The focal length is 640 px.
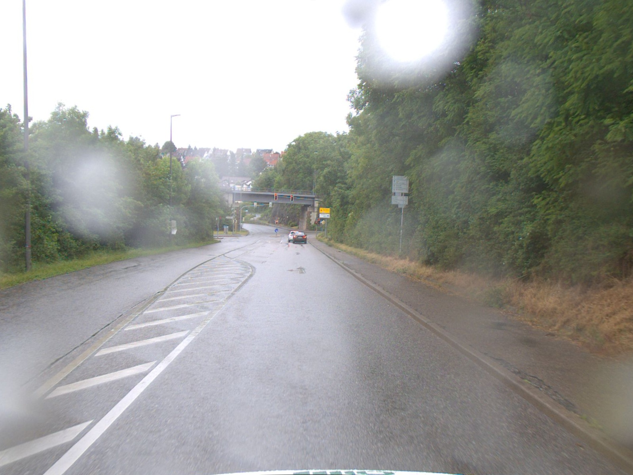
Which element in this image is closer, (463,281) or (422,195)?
(463,281)

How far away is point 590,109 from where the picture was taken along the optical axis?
1129cm

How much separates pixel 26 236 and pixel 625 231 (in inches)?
799

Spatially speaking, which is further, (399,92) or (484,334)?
(399,92)

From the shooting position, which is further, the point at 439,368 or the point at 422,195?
the point at 422,195

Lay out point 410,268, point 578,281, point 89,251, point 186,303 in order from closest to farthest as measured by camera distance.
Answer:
point 578,281, point 186,303, point 410,268, point 89,251

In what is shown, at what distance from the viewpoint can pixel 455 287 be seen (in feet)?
60.2

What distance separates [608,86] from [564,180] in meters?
2.56

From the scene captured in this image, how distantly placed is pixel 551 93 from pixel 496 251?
189 inches

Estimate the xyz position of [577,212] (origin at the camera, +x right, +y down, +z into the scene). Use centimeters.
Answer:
(479, -43, 1175)

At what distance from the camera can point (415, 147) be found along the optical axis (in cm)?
2981

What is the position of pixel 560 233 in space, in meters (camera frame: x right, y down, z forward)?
(4.78, -0.07, 12.58)

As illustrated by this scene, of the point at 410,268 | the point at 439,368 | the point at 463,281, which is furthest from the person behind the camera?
the point at 410,268

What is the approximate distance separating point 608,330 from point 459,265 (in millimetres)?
8590

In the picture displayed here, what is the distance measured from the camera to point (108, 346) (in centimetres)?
867

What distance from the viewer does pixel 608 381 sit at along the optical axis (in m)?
6.76

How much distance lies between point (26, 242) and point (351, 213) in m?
42.8

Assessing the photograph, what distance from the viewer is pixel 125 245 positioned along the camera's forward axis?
38880 millimetres

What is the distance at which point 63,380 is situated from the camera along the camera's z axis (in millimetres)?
6641

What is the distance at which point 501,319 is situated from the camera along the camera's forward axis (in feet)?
38.1

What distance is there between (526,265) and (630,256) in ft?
12.5

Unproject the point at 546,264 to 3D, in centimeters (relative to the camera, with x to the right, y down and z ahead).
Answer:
(476, 53, 1326)

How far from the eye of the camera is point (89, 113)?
31.9 m
